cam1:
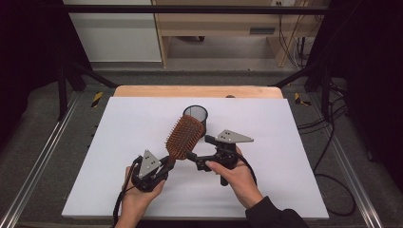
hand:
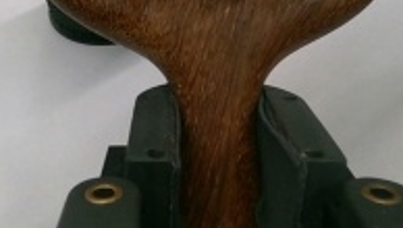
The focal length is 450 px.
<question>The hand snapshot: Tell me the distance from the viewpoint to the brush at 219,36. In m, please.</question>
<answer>0.081 m.</answer>
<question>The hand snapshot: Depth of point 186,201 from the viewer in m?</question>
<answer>0.080 m.</answer>
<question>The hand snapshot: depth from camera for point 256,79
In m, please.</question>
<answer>0.084 m.</answer>
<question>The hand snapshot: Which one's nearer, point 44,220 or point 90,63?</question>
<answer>Point 44,220.</answer>
